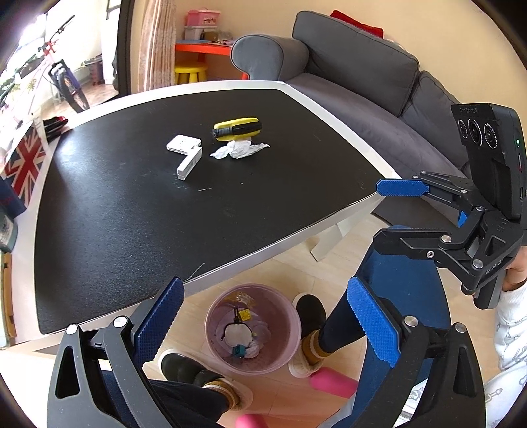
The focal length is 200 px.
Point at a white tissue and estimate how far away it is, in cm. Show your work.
Pixel: (238, 149)
Endpoints: (216, 150), (269, 147)
Size in pixels = √((269 - 216)² + (150 - 147)²) = 53 px
Real size ≈ 8.2 cm
Distance from the camera = focal length · real size / size in pixels = 200 · 8.2 / 53 = 30.9 cm
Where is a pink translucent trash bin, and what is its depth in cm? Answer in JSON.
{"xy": [271, 308], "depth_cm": 50.4}
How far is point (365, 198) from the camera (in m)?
0.324
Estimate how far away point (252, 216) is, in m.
0.245
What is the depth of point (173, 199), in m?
0.232
